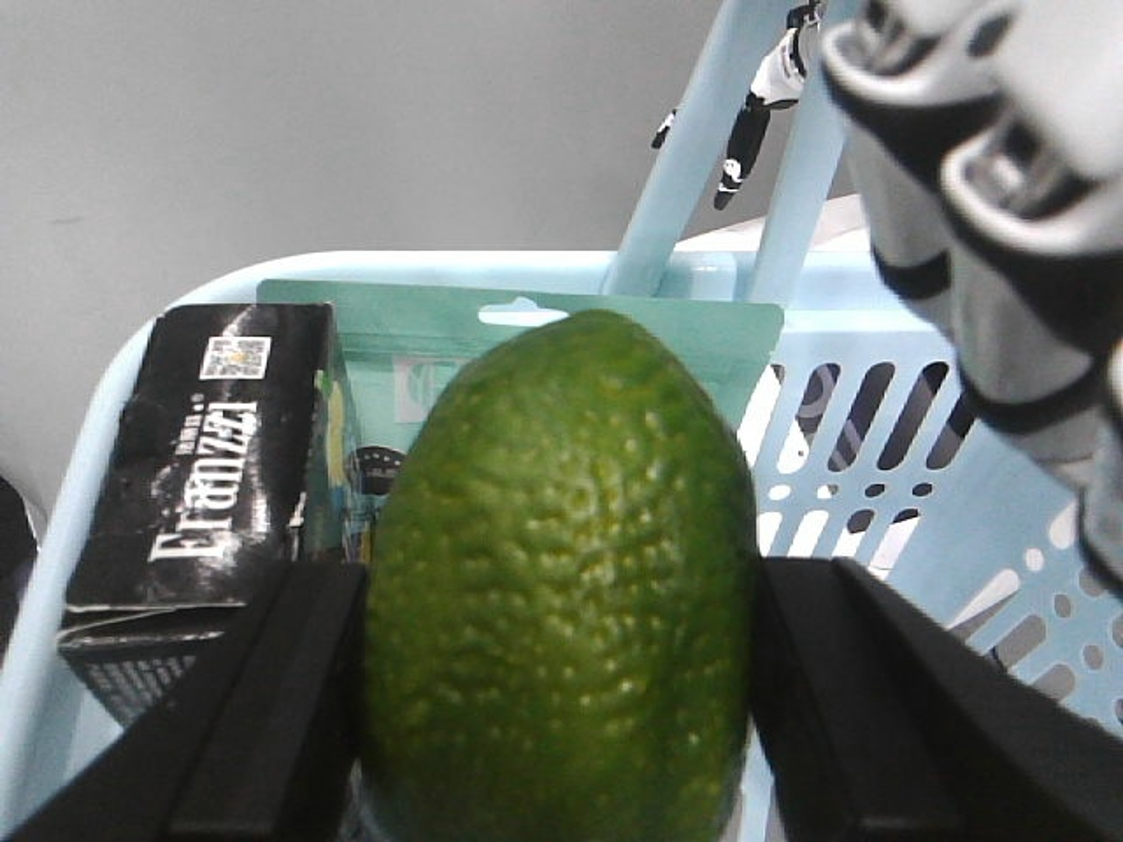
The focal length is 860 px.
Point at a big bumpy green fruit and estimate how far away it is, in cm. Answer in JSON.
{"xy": [564, 577], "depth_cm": 9.3}
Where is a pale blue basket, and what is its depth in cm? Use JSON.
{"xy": [100, 435], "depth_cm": 19.2}
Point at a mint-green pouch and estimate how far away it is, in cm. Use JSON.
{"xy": [413, 313], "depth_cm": 22.7}
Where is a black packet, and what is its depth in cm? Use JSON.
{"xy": [200, 474], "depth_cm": 18.3}
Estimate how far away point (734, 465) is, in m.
0.110
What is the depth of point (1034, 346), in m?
0.102
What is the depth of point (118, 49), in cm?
145.8
